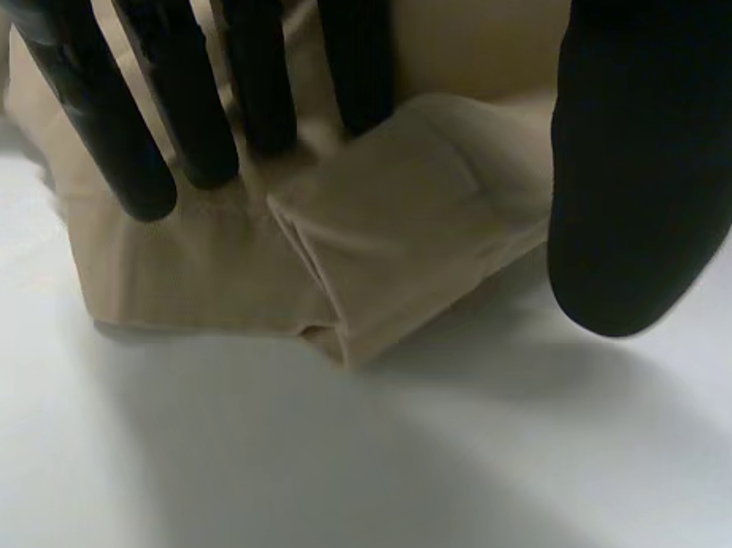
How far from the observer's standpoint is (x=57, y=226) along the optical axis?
44.0cm

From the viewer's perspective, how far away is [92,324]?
374mm

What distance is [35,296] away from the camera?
0.397m

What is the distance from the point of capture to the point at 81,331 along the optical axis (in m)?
0.372

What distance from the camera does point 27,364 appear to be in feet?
1.187

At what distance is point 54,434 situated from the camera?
327 millimetres

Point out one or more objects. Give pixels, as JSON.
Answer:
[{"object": "cloth", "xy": [396, 237]}]

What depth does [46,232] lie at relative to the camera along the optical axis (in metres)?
0.437

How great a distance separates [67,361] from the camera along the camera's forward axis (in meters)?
0.359
